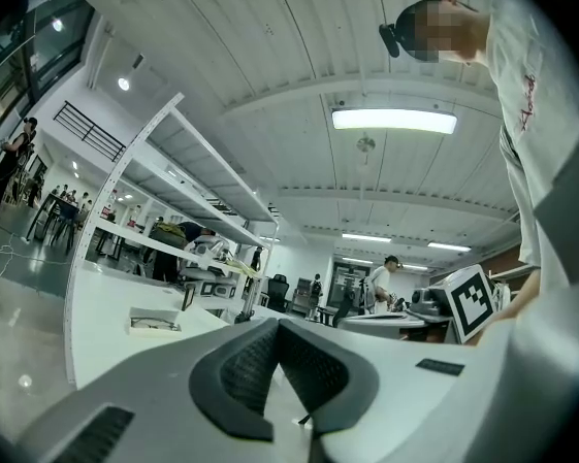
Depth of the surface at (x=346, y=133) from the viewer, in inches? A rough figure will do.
70 in
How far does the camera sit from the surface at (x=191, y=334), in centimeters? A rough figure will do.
40 cm
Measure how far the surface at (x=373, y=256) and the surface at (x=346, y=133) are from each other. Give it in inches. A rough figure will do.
175 in
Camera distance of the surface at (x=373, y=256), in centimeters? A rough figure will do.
505 cm
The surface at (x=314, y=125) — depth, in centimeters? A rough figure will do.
177 cm
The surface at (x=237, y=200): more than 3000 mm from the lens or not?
No
